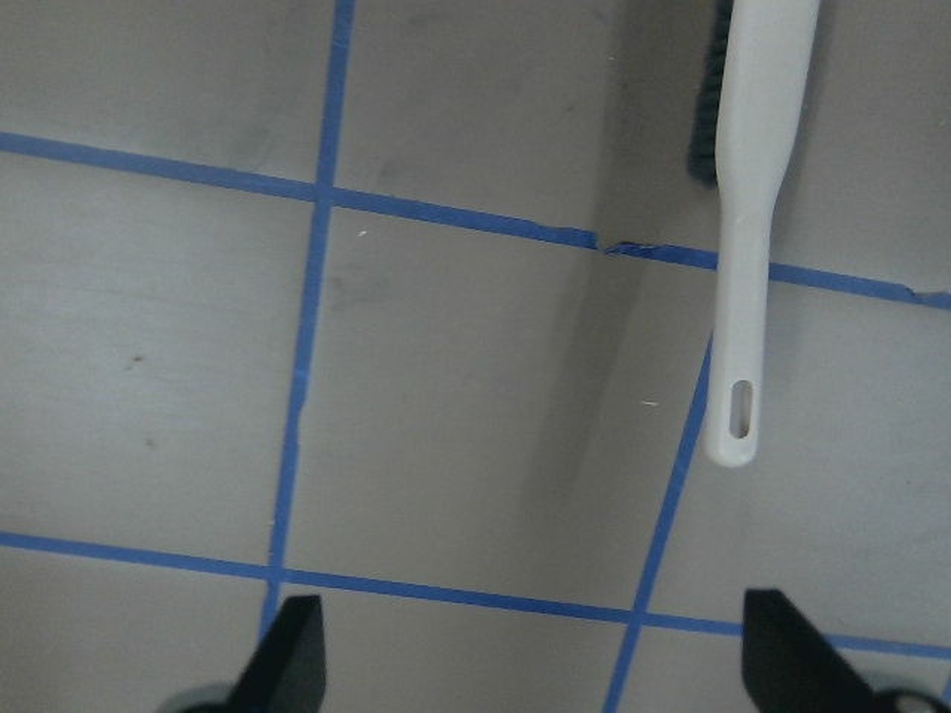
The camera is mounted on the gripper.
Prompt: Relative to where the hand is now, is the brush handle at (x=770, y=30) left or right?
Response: Right

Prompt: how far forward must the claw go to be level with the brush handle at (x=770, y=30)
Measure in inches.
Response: 6.7 inches

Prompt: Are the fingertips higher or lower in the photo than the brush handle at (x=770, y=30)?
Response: Lower

